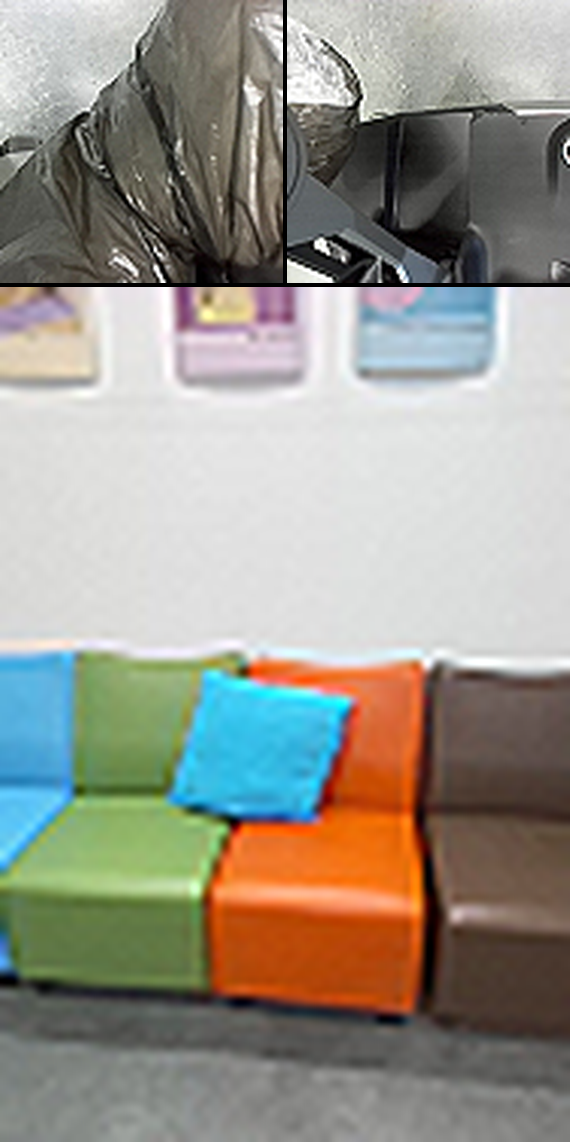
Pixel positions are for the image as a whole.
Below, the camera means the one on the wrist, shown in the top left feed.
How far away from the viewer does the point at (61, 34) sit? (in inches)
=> approximately 23.9 in
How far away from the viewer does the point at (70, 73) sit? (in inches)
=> approximately 24.5 in
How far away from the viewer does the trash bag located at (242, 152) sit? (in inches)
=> approximately 4.4 in
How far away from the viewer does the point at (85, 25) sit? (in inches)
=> approximately 24.6 in
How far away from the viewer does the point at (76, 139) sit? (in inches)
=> approximately 6.4 in
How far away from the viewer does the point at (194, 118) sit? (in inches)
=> approximately 4.7 in
